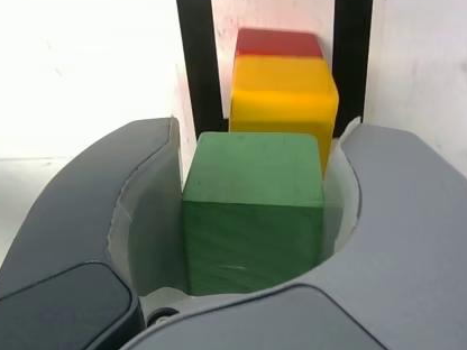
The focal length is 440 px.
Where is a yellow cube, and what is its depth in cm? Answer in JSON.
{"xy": [281, 94], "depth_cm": 16.2}
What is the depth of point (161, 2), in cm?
23.0
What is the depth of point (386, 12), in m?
0.217
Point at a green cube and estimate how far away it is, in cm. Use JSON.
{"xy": [239, 241], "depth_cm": 11.6}
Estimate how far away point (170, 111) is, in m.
0.265
